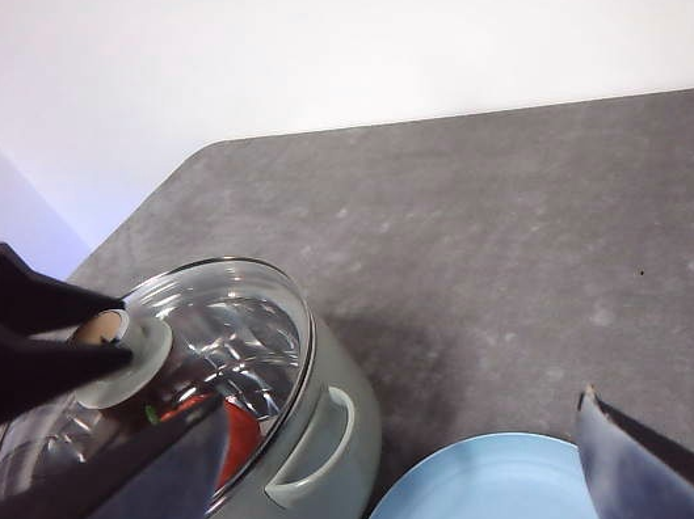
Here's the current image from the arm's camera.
Prompt: Quick one: is the pumpkin @ <239, 441> right or left of the gripper in the frame?
Response: Left.

Prompt: Gripper should back off from the pumpkin @ <239, 441>. Down or up in the image?
Response: Up.

